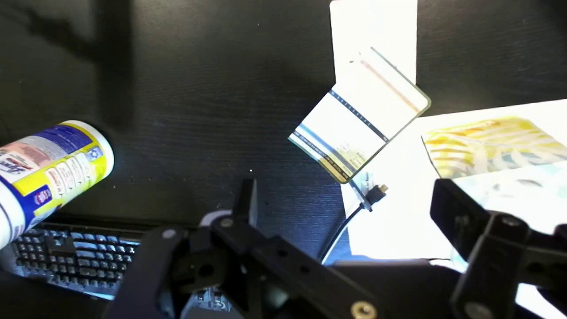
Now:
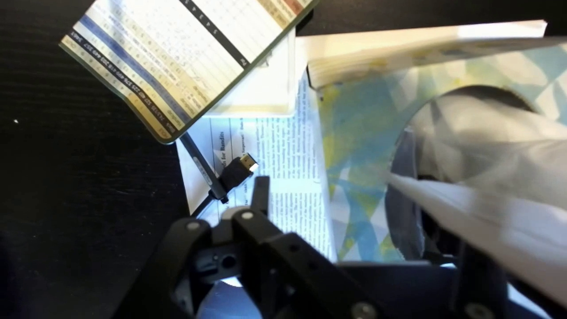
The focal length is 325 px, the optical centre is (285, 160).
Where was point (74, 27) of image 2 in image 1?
[295, 129]
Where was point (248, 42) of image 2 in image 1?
[387, 128]
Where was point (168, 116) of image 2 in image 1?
[343, 169]
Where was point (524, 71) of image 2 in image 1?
[538, 173]
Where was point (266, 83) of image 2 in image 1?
[396, 145]
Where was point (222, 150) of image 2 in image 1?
[367, 181]
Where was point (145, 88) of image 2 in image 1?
[329, 155]
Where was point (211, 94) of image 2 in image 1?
[367, 156]
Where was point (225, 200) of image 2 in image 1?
[370, 209]
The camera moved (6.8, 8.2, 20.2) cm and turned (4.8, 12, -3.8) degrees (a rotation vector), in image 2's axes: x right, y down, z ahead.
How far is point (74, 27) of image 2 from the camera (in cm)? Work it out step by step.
Match in image 1: (295, 129)
Lens distortion: small
With the camera's turn undone = (295, 129) rotated by (-4.8, -12, 3.8) degrees = (228, 155)
Parallax in x = 228 - 74 = 154 px
Pixels from centre = 228 - 285 = -57 px
Depth = (focal length · move right - pixels from centre · move ahead) / parallax = (325 · 6.8 - (-57) · 20.2) / 154 = (2210 - (-1151.4)) / 154 = 3361.4 / 154 = 21.8 cm
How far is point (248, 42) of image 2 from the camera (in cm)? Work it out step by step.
Match in image 1: (387, 128)
Lens distortion: small
With the camera's turn undone = (387, 128) rotated by (-4.8, -12, 3.8) degrees = (317, 160)
Parallax in y = 160 - 42 = 118 px
Pixels from centre = 160 - 160 = 0 px
Depth = (focal length · move down - pixels from centre · move ahead) / parallax = (325 · 8.2 - 0 · 20.2) / 118 = (2665 - 0) / 118 = 2665 / 118 = 22.6 cm
